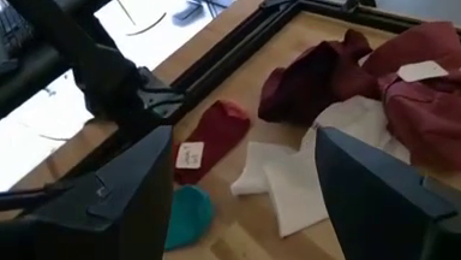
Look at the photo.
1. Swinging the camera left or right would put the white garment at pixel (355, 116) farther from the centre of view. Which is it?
Left.
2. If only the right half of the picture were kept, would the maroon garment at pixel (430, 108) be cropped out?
No.
